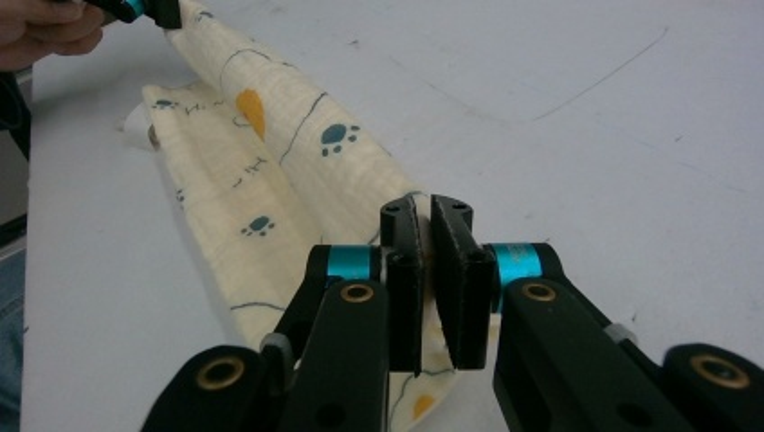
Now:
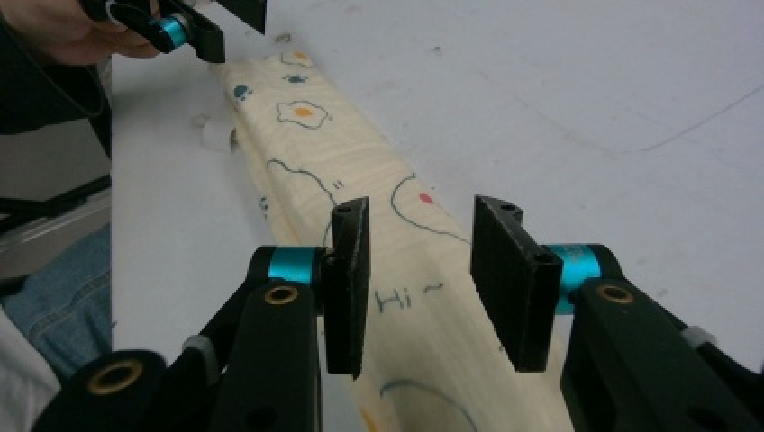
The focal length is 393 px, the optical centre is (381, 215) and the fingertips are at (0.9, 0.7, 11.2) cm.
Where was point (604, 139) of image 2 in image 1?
[501, 112]
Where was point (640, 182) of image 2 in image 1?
[532, 148]
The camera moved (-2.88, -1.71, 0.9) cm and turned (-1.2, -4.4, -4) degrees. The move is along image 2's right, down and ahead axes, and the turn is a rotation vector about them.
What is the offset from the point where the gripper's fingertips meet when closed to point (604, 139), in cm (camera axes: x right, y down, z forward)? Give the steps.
Same point in image 1: (501, 112)
Lens distortion: small
Corrected for the turn = (501, 112) rotated by (1.2, 4.4, 4) degrees = (543, 110)
Shift in x = 543 - 604 = -61 px
Pixels from centre = 543 - 381 = 162 px
Depth = (focal length × move right - pixels from centre × move ahead) / shift = (393 × (-2.88) - 162 × 0.9) / (-61) = (-1131.84 - 145.8) / (-61) = -1277.64 / (-61) = 20.9 cm
Right of the camera = (x - centre x) × depth / focal length = (604 - 381) × 20.9 / 393 = 11.9 cm
Down from the camera = (y - centre y) × depth / focal length = (139 - 215) × 20.9 / 393 = -4.0 cm
Offset = (right, down, depth) - fingertips = (11.9, -4.0, 20.9) - (0.9, 0.7, 11.2) = (11.0, -4.7, 9.7) cm
Would the fingertips close on that exact spot? no
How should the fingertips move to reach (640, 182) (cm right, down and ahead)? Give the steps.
Same point in image 1: (532, 148)
Lens distortion: small
Corrected for the turn = (532, 148) rotated by (1.2, 4.4, 4) degrees = (573, 149)
Shift in x = 573 - 640 = -67 px
Pixels from centre = 573 - 381 = 192 px
Depth = (focal length × move right - pixels from centre × move ahead) / shift = (393 × (-2.88) - 192 × 0.9) / (-67) = (-1131.84 - 172.8) / (-67) = -1304.64 / (-67) = 19.5 cm
Right of the camera = (x - centre x) × depth / focal length = (640 - 381) × 19.5 / 393 = 12.9 cm
Down from the camera = (y - centre y) × depth / focal length = (182 - 215) × 19.5 / 393 = -1.6 cm
Offset = (right, down, depth) - fingertips = (12.9, -1.6, 19.5) - (0.9, 0.7, 11.2) = (12.0, -2.3, 8.3) cm
Would the fingertips close on that exact spot? no
